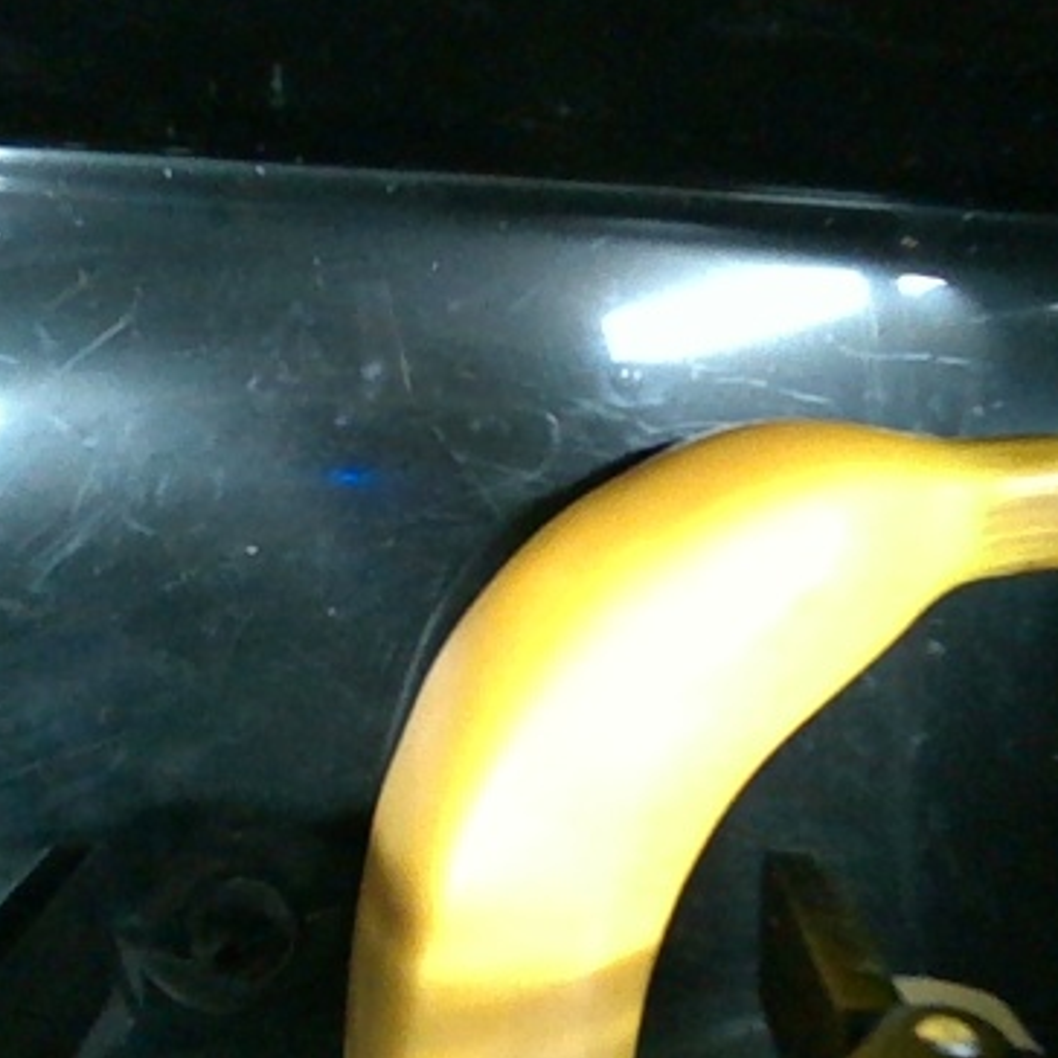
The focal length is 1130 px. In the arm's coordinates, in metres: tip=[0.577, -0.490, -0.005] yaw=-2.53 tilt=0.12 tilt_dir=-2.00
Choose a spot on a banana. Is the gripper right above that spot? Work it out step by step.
Banana: at (643, 710)
Where the gripper would land: (435, 915)
Gap right in the image: about 0.023 m
Gap up in the image: about 0.038 m
Image right, in the arm's axes = (cos(yaw), sin(yaw)) = (cos(-2.53), sin(-2.53)) = (-0.819, -0.574)
Image up, in the arm's axes = (-sin(yaw), cos(yaw)) = (0.574, -0.819)
Move = gap right * image right + gap up * image up = 0.023 * (-0.819, -0.574) + 0.038 * (0.574, -0.819) = (0.003, -0.044) m
Target = tip + move = (0.577, -0.490) + (0.003, -0.044) = (0.580, -0.534) m
Distance to move = sqrt(0.003^2 + (-0.044)^2) = 0.044 m
Lined up (within 0.02 m)? 0.044 >= 0.02, so no
